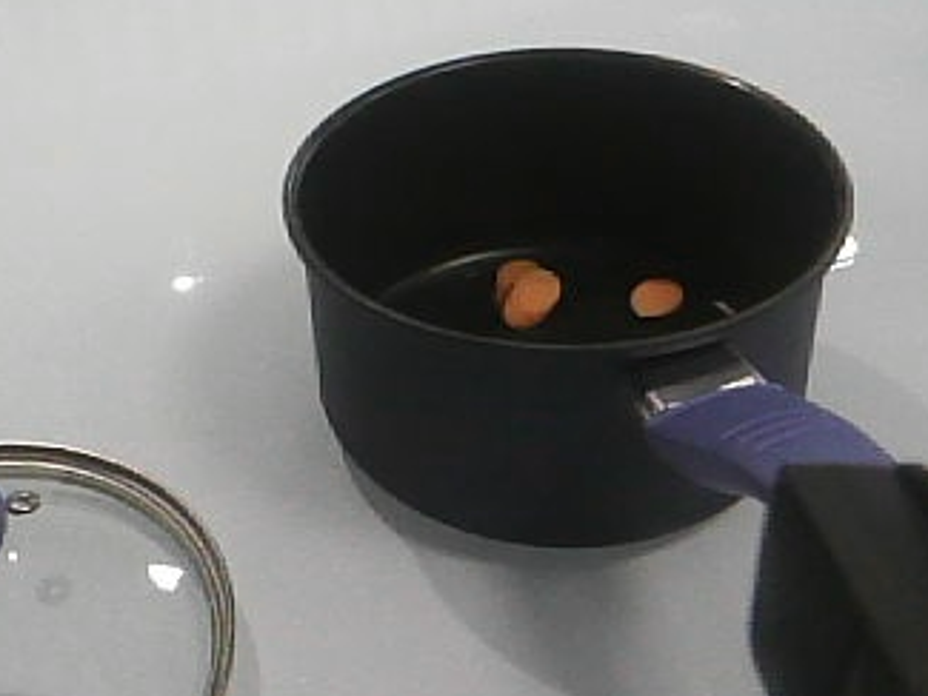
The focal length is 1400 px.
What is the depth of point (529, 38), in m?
0.699
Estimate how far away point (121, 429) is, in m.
0.482
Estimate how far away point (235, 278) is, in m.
0.547
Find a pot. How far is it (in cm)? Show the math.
Location: (603, 423)
Edge pixels: (316, 328), (829, 264)
Span in pixels = √((829 − 316)² + (328 − 264)²) = 517 px
Real span ≈ 14.7 cm
Depth = focal length × real span ÷ span in pixels = 1400 × 14.7 ÷ 517 = 39.8 cm
